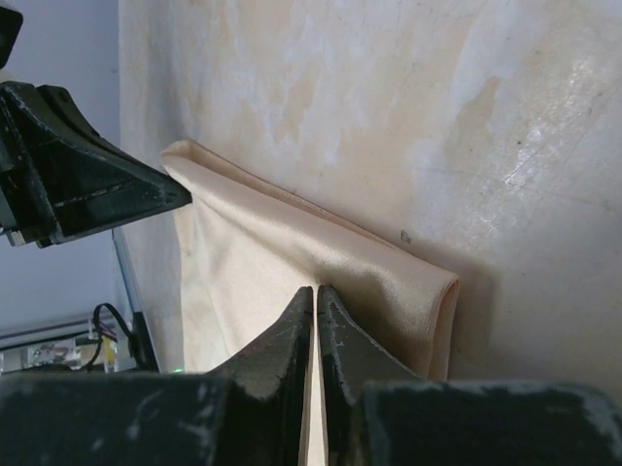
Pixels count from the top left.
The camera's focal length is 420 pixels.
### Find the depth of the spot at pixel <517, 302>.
The image puts the spot at pixel <517, 302> at a depth of 89 millimeters.

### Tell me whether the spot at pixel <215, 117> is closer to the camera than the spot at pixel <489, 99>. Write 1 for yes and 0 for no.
0

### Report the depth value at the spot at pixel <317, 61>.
Measured from the camera, the spot at pixel <317, 61> is 144 millimeters away.

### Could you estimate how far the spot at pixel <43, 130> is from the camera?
The estimated depth of the spot at pixel <43, 130> from the camera is 264 millimeters.

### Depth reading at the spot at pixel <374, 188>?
The image puts the spot at pixel <374, 188> at a depth of 125 millimeters.

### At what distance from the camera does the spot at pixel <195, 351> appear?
In camera coordinates, the spot at pixel <195, 351> has a depth of 325 millimeters.

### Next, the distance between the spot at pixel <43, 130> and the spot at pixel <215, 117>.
A straight line from the spot at pixel <43, 130> to the spot at pixel <215, 117> would be 116 millimeters long.

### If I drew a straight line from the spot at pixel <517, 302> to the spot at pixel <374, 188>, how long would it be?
In the real scene, the spot at pixel <517, 302> and the spot at pixel <374, 188> are separated by 53 millimeters, point to point.

